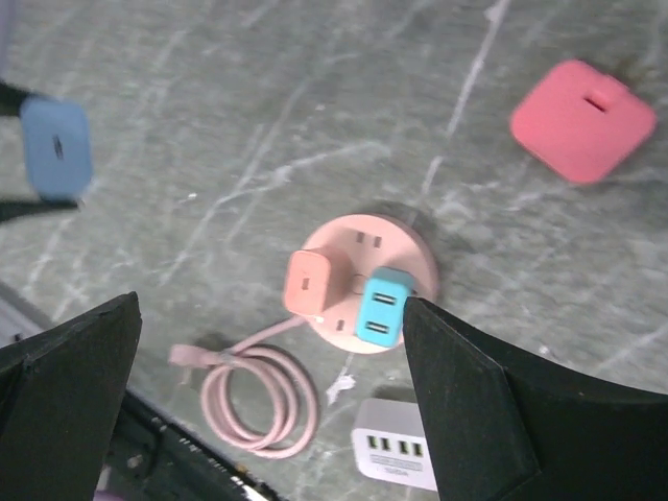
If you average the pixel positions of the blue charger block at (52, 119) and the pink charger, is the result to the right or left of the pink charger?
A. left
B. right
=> A
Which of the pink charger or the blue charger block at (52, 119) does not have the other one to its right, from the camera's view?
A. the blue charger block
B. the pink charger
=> B
